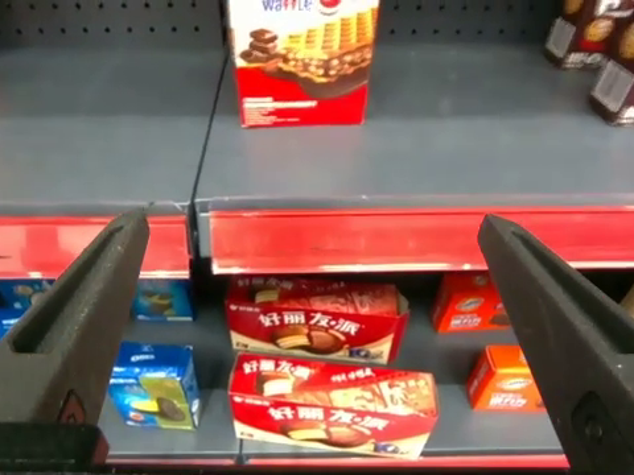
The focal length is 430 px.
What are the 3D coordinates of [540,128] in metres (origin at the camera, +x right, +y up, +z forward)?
(0.186, 0.091, 0.370)

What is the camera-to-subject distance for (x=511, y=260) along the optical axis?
0.108m

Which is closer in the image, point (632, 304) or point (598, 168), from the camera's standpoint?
point (598, 168)

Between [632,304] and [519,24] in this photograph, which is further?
[632,304]

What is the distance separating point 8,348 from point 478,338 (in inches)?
28.27

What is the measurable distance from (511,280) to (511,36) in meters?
0.520

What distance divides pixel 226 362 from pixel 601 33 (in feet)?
2.007

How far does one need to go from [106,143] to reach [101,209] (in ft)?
0.269

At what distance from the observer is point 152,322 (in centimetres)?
68.6

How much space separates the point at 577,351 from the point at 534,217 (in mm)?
232

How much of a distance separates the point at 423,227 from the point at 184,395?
15.28 inches

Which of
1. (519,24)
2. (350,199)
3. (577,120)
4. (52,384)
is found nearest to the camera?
(52,384)

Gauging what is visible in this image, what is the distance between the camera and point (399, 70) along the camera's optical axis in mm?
452

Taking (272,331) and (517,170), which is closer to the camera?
(517,170)

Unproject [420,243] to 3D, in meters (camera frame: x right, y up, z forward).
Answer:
(0.069, -0.004, 0.293)

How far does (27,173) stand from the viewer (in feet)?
0.953

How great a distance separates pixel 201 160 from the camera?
12.49 inches

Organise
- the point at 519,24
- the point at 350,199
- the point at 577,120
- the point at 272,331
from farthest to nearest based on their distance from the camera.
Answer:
the point at 272,331 > the point at 519,24 > the point at 577,120 > the point at 350,199

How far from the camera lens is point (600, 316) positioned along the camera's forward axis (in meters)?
0.089

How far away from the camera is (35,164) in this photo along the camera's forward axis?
299 mm

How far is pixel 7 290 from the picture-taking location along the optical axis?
0.587m

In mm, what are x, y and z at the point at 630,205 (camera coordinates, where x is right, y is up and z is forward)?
(207, 22, 297)

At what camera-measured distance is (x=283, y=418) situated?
0.524 metres
